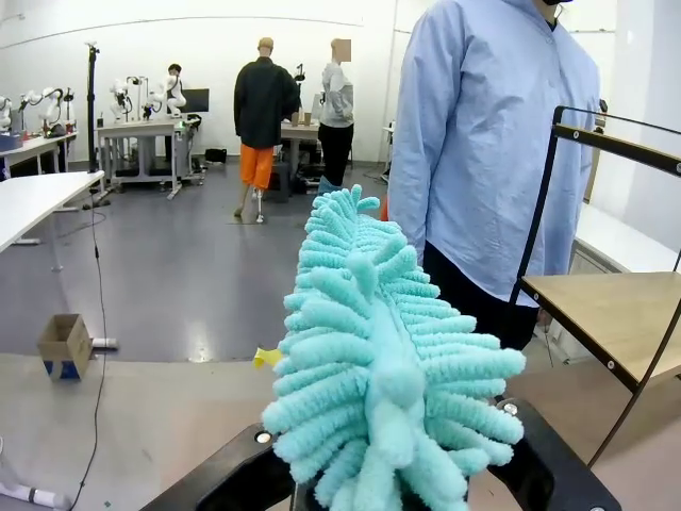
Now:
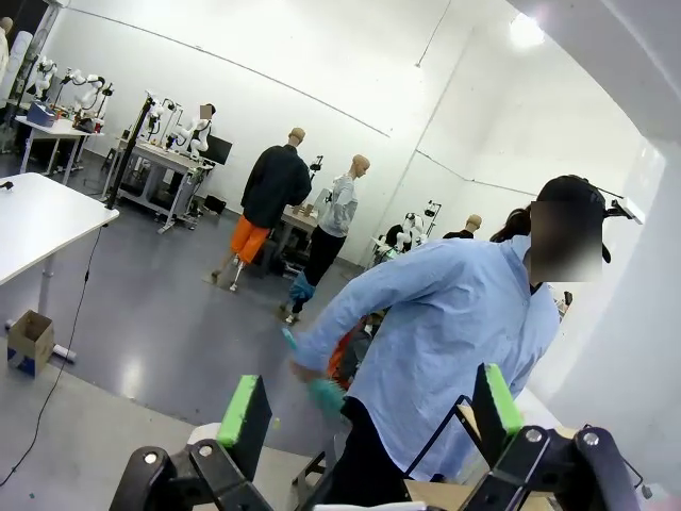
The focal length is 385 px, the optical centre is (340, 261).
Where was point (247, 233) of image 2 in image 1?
[253, 160]
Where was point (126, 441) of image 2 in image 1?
[192, 404]
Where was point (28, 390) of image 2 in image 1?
[77, 394]
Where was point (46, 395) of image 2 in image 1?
[97, 391]
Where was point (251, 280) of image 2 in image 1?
[277, 207]
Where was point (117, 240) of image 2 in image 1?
[131, 222]
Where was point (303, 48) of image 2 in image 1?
out of view
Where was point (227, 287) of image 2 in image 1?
[254, 221]
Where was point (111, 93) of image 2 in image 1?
[72, 97]
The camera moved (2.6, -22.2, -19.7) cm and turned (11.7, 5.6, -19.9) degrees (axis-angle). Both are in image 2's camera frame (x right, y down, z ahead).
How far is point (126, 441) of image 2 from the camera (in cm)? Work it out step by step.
In image 1: (192, 404)
Lens distortion: too large to triangulate
Depth by eye ≈ 142.3 cm
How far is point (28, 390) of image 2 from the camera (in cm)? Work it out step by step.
In image 1: (77, 394)
Lens distortion: too large to triangulate
Depth by eye ≈ 130.0 cm
